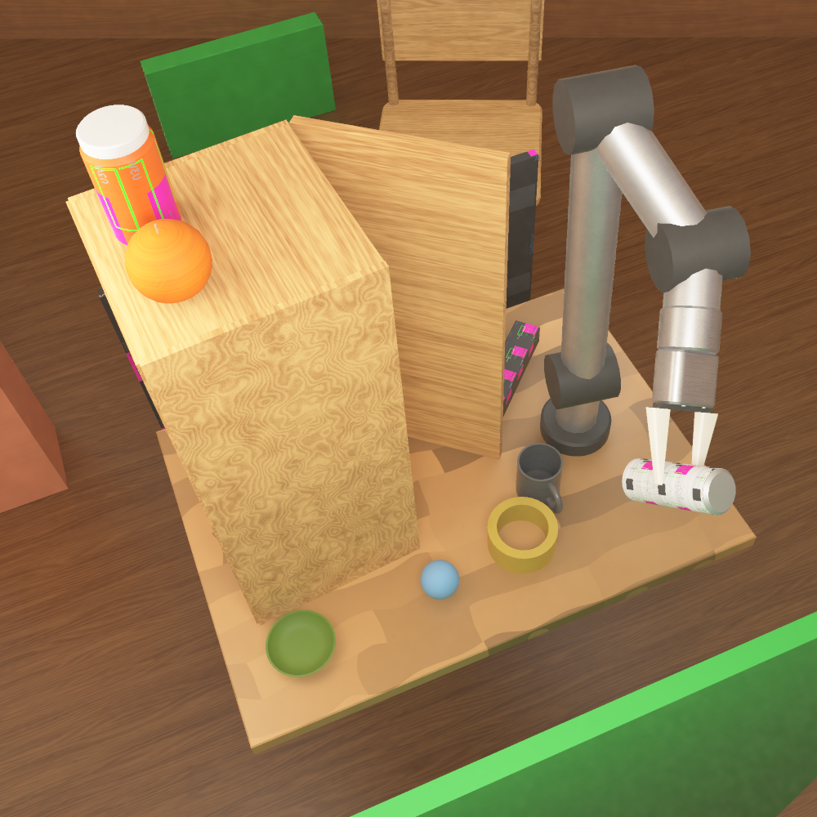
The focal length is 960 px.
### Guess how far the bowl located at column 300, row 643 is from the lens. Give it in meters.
1.36

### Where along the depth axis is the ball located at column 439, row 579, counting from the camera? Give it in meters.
1.36

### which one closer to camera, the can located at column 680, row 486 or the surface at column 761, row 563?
can located at column 680, row 486

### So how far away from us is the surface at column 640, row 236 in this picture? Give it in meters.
2.94

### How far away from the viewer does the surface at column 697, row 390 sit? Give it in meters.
1.10

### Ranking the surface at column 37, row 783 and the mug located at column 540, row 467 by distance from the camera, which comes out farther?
surface at column 37, row 783

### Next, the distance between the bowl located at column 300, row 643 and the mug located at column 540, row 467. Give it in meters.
0.46

